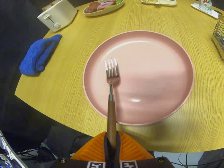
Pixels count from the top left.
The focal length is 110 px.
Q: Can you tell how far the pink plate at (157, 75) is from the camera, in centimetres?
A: Around 19.0 centimetres.
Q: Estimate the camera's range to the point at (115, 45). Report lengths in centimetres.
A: The depth is 24.2 centimetres.
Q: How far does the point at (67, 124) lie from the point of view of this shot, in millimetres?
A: Depth: 222 millimetres.
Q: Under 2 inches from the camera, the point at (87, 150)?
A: No.
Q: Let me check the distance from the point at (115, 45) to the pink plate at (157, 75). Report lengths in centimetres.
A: Just about 12.4 centimetres.
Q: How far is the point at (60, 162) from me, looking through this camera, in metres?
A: About 0.055 metres from the camera.
